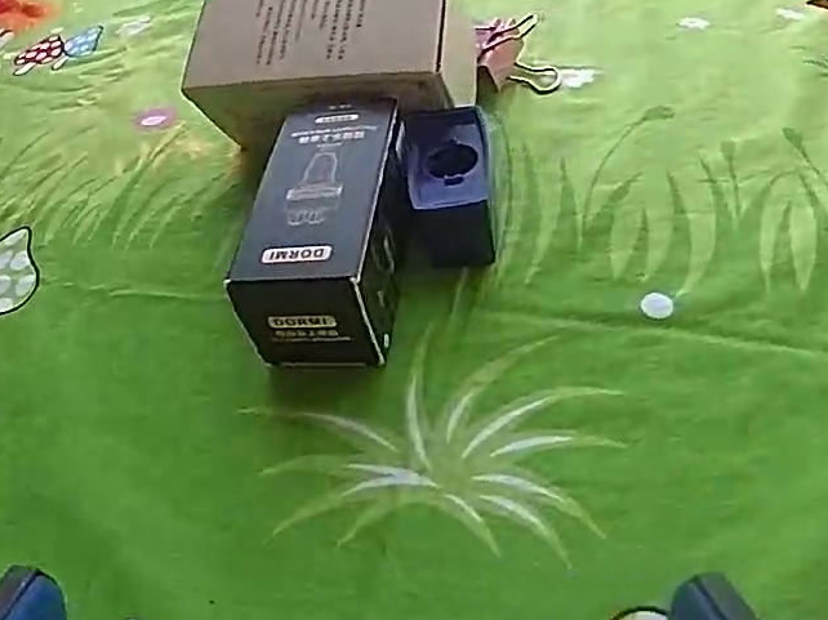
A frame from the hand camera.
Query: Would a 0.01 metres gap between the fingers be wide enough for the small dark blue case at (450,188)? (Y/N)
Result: N.
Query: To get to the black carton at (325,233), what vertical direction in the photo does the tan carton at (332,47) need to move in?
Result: down
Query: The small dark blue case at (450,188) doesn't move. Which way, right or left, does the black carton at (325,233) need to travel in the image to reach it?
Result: right
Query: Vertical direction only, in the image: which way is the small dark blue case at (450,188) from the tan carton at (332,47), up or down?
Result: down
